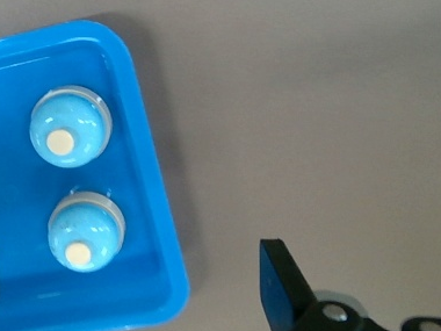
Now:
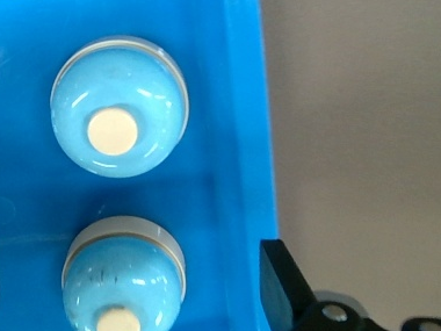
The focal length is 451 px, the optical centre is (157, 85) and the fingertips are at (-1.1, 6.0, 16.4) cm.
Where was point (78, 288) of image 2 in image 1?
[56, 234]
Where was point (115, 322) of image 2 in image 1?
[75, 250]
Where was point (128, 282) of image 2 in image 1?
[83, 228]
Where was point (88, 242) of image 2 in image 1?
[62, 208]
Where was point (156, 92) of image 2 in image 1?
[85, 118]
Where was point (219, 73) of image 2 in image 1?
[122, 104]
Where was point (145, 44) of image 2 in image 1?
[81, 90]
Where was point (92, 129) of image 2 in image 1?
[49, 142]
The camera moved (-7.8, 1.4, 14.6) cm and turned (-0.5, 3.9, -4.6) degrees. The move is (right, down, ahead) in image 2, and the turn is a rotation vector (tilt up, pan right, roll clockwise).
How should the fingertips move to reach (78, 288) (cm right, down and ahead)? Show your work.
In image 1: (56, 234)
Lens distortion: small
Corrected for the turn = (56, 234) rotated by (0.5, -3.9, 4.6) degrees = (12, 222)
Disparity in x = 12 - 78 = -66 px
Pixels from centre = 12 - 157 = -145 px
Depth = (focal length * move right - pixels from centre * move ahead) / disparity = (451 * (-7.8) - (-145) * 14.6) / (-66) = (-3517.8 - (-2117)) / (-66) = -1400.8 / (-66) = 21.2 cm
Right of the camera = (x - centre x) * depth / focal length = (78 - 157) * 21.2 / 451 = -3.7 cm
Down from the camera = (y - centre y) * depth / focal length = (288 - 85) * 21.2 / 451 = 9.5 cm
From the fingertips = (right, down, depth) - fingertips = (-3.7, 9.5, 21.2) - (-1.1, 6.0, 16.4) = (-2.6, 3.5, 4.8) cm
Is that point where the fingertips would close? no
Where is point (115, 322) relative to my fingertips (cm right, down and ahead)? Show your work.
In image 1: (75, 250)
Lens distortion: small
Corrected for the turn = (75, 250) rotated by (0.5, -3.9, 4.6) degrees = (30, 240)
Disparity in x = 30 - 115 = -85 px
Pixels from centre = 30 - 157 = -127 px
Depth = (focal length * move right - pixels from centre * move ahead) / disparity = (451 * (-7.8) - (-127) * 14.6) / (-85) = (-3517.8 - (-1854.2)) / (-85) = -1663.6 / (-85) = 19.6 cm
Right of the camera = (x - centre x) * depth / focal length = (115 - 157) * 19.6 / 451 = -1.8 cm
Down from the camera = (y - centre y) * depth / focal length = (322 - 85) * 19.6 / 451 = 10.3 cm
From the fingertips = (right, down, depth) - fingertips = (-1.8, 10.3, 19.6) - (-1.1, 6.0, 16.4) = (-0.7, 4.3, 3.2) cm
Is that point where the fingertips would close? no
